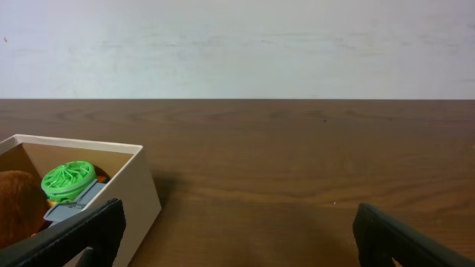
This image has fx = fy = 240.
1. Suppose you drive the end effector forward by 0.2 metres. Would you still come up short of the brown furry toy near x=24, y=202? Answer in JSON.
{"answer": false}
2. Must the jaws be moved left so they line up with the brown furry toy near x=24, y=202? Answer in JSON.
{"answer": true}
